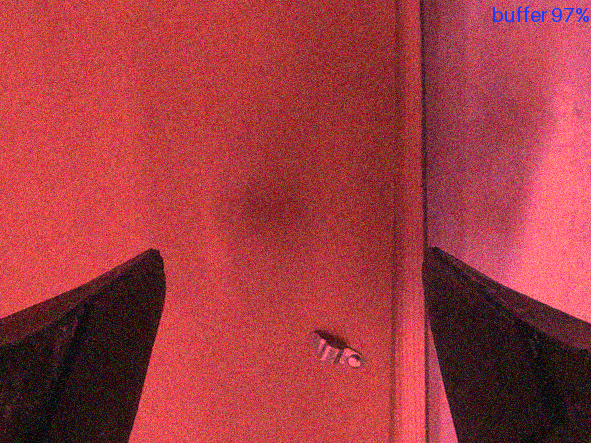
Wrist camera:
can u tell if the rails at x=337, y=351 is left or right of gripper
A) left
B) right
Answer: B
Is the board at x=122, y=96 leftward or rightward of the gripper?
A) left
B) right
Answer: A
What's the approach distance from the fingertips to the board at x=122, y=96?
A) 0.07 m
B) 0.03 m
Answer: A
